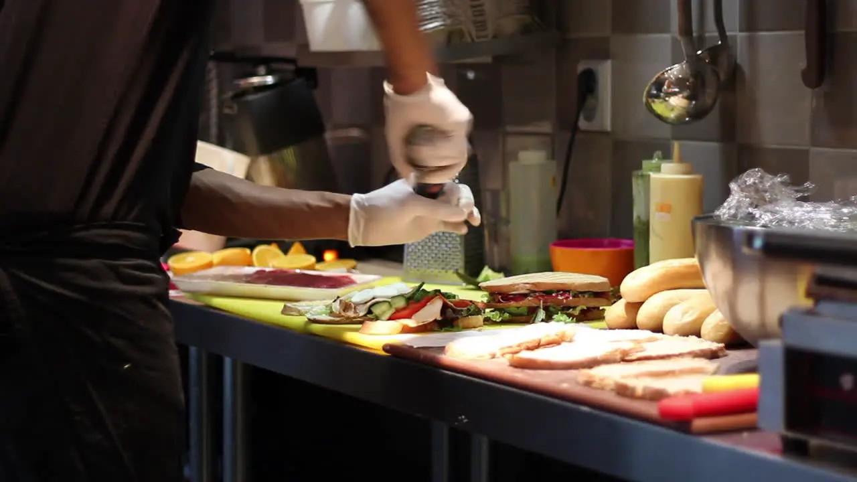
> Could a parallel gripper set to 0.39 ft close around the white latex glove near 408,213?
Yep.
> the depth at the metal grater? Roughly is fine. Tell me briefly.
I'd estimate 9 ft.
> whats closer to the camera the metal mixing bowl near 746,279 or the white latex glove near 408,213
Tell me briefly.
Looks like the metal mixing bowl.
> Could a parallel gripper set to 0.2 ft close around the metal grater?
Nope.
> What's the as-the-crow-flies distance from the metal mixing bowl near 746,279 to the metal grater near 448,244? Roughly is fine. Tell me briefly.
It's about 3 ft.
